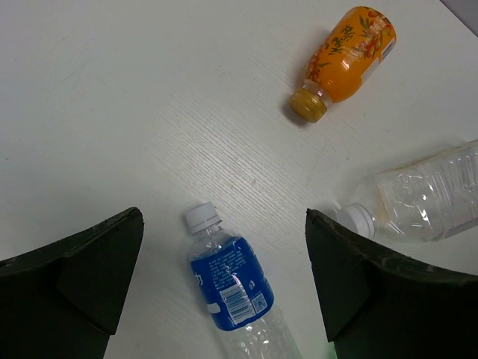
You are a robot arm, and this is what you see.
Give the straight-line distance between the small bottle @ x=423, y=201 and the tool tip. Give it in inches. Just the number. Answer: 9.3
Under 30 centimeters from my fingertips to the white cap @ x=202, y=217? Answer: yep
